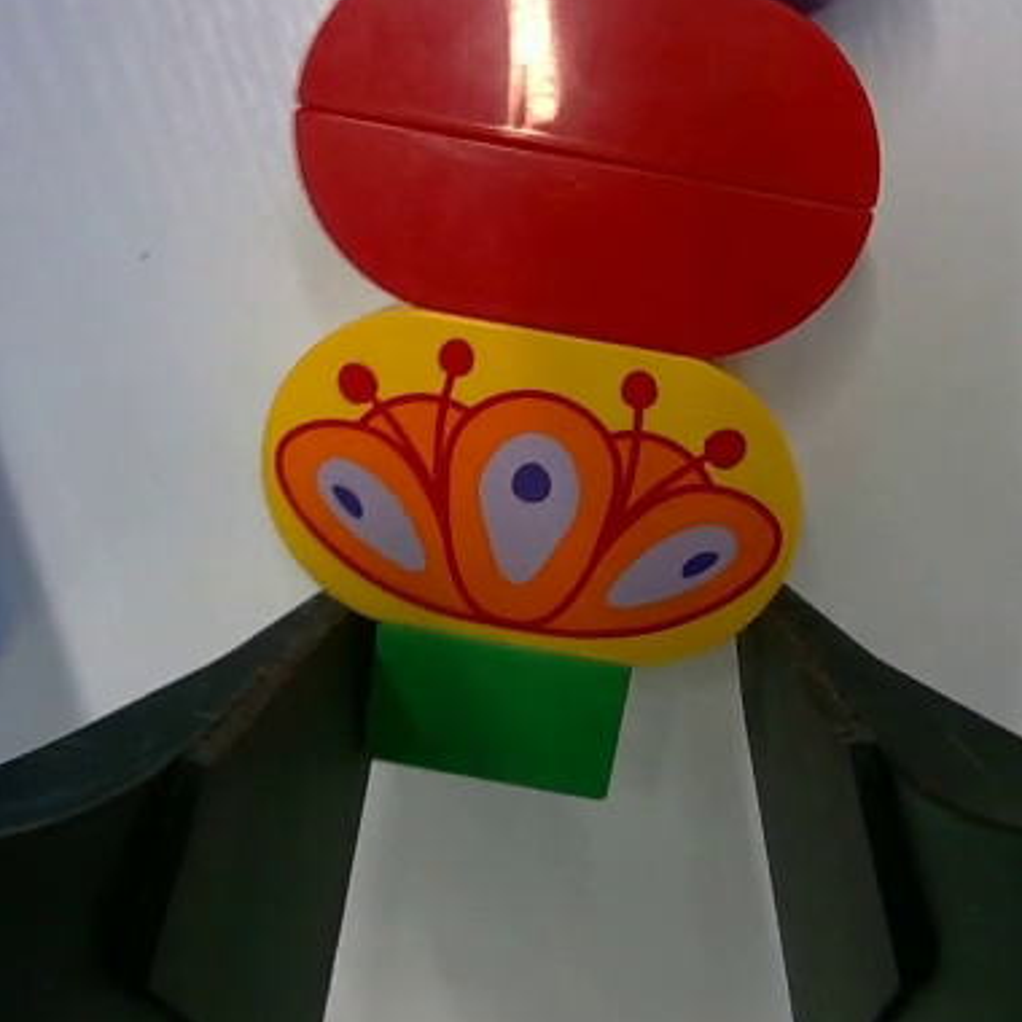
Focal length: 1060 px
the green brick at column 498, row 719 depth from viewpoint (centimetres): 12.7
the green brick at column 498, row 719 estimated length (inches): 1.2
